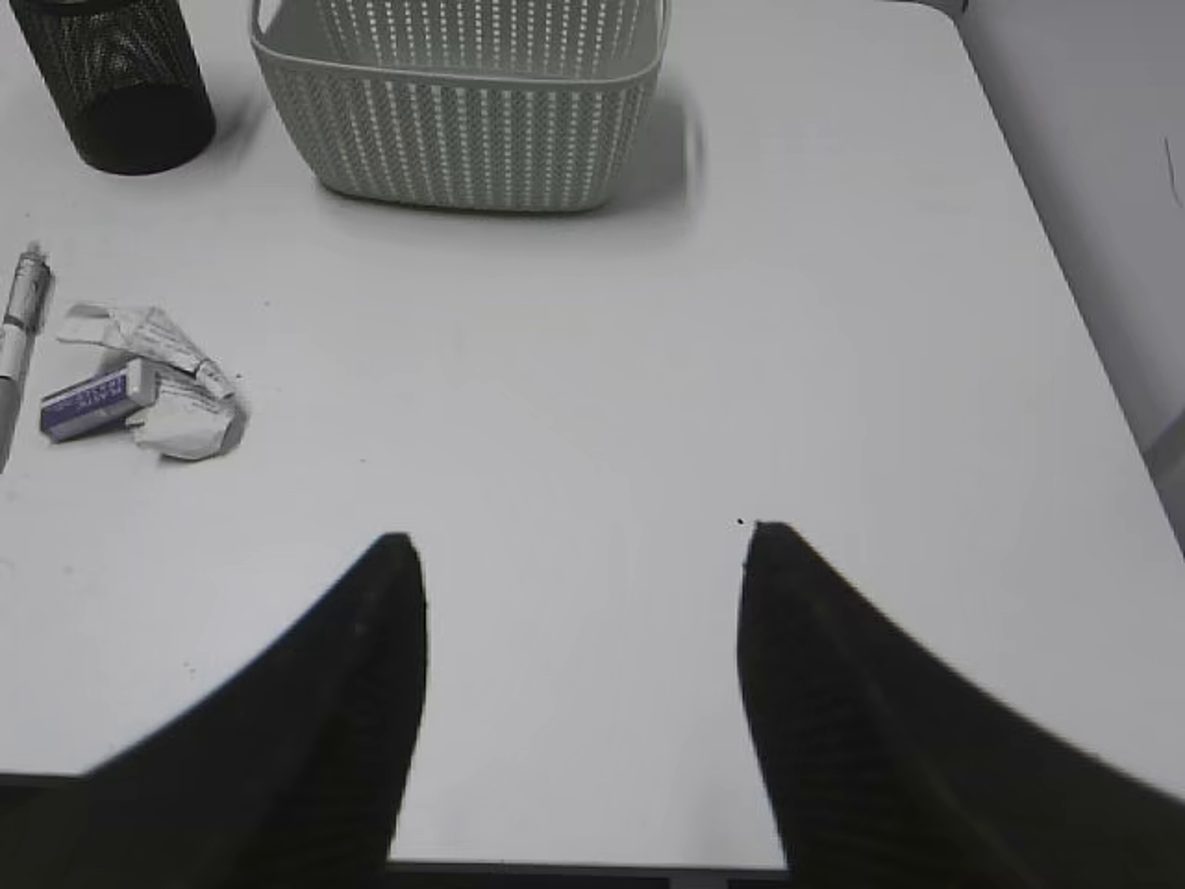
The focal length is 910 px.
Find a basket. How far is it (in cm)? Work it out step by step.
Location: (437, 102)
Edges: (276, 105), (648, 105)
Size in pixels = 648 - 276 = 372 px
Physical size ≈ 18.3 cm
Depth = focal length · physical size / size in pixels = 910 · 18.3 / 372 = 44.8 cm
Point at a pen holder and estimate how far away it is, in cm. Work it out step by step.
Location: (117, 63)
Edges: (53, 96), (192, 50)
Size in pixels = √((192 - 53)² + (96 - 50)²) = 146 px
Physical size ≈ 7.3 cm
Depth = focal length · physical size / size in pixels = 910 · 7.3 / 146 = 45.5 cm
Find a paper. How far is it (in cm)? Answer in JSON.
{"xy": [187, 425], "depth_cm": 39.9}
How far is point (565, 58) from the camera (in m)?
0.557
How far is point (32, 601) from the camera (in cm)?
34.7
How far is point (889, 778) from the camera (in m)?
0.071
